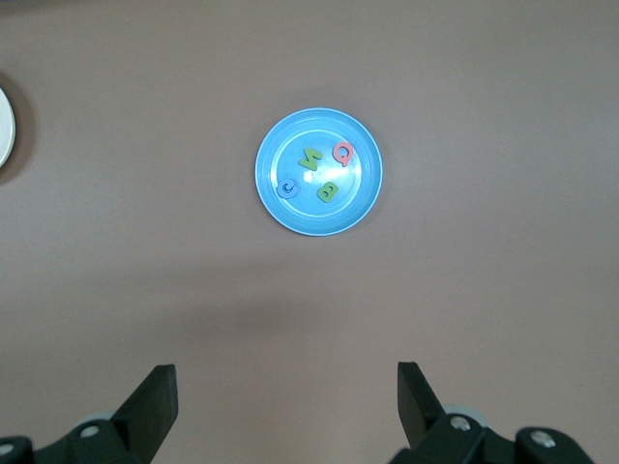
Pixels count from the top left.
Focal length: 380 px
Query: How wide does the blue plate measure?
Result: The blue plate is roughly 197 millimeters across.
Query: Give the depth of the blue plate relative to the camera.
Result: The blue plate lies at roughly 599 millimeters from the camera.
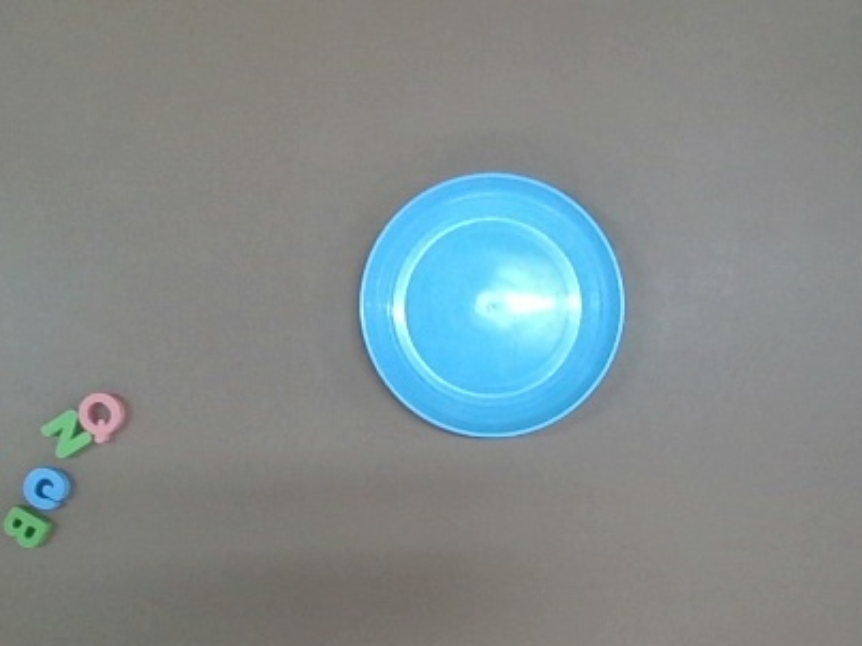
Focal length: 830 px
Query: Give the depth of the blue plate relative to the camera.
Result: The blue plate lies at roughly 641 millimeters from the camera.
